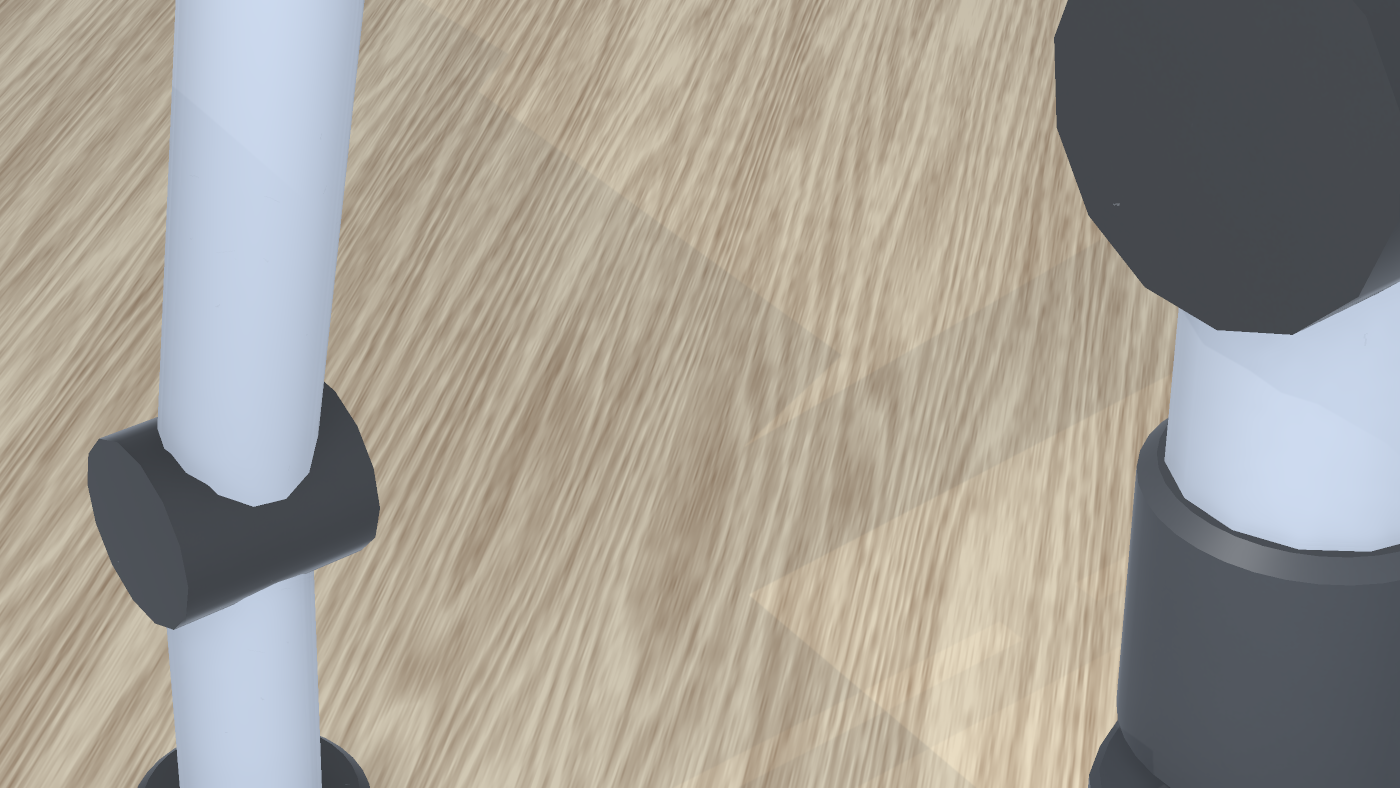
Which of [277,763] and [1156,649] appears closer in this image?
[1156,649]

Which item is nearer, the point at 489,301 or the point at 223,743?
the point at 223,743

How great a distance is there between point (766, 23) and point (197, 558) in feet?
2.481

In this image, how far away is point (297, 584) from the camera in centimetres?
76.5

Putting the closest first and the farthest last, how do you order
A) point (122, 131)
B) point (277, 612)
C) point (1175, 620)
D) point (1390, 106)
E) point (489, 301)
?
point (1390, 106)
point (1175, 620)
point (277, 612)
point (489, 301)
point (122, 131)

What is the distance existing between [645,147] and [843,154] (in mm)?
104

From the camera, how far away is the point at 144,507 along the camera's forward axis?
729mm

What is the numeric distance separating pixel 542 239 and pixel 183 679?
46.2 cm

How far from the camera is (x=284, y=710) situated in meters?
0.787

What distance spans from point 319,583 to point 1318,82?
0.709 meters

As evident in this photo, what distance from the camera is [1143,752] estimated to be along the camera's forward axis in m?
0.410

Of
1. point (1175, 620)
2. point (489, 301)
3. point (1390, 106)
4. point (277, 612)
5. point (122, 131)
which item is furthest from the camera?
point (122, 131)

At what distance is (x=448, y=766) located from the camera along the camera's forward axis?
90.2 cm

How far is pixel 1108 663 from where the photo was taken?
38.24 inches

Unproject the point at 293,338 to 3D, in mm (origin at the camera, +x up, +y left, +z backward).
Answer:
(16, 114, -690)

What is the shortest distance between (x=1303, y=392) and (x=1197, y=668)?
5.4 cm

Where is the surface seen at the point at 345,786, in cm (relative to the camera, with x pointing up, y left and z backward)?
(-13.4, 12.1, -84.1)

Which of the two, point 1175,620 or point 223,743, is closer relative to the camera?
point 1175,620

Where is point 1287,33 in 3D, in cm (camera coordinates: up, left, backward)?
(4.7, -7.7, -32.3)

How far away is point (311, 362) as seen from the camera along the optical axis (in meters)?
0.705

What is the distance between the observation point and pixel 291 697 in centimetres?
78.8

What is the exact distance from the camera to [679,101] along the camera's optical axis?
4.350ft

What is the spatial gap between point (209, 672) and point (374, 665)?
0.175 m
